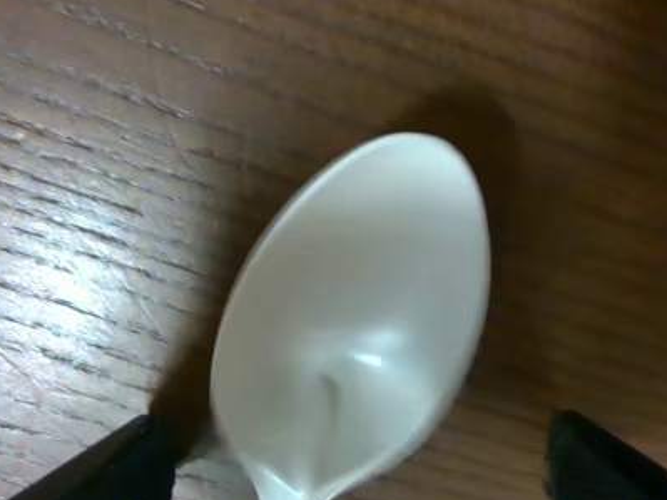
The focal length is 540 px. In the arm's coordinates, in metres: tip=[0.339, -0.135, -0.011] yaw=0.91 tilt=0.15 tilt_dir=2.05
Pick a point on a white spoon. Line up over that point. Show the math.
White spoon: at (351, 320)
Going straight down, the gripper lands at: (348, 457)
Offset right in the image ≈ 0.001 m
Offset up in the image ≈ 0.027 m
Image right, in the arm's axes = (cos(yaw), sin(yaw)) = (cos(0.91), sin(0.91)) = (0.614, 0.790)
Image up, in the arm's axes = (-sin(yaw), cos(yaw)) = (-0.790, 0.614)
Move = offset right × image right + offset up × image up = 0.001 × (0.614, 0.790) + 0.027 × (-0.790, 0.614) = (-0.021, 0.017) m
Target = tip + move = (0.339, -0.135) + (-0.021, 0.017) = (0.318, -0.118) m
Length of the move = √((-0.021)² + 0.017²) = 0.027 m
Already lined up (within 0.02 m)? 0.027 ≥ 0.02, so no
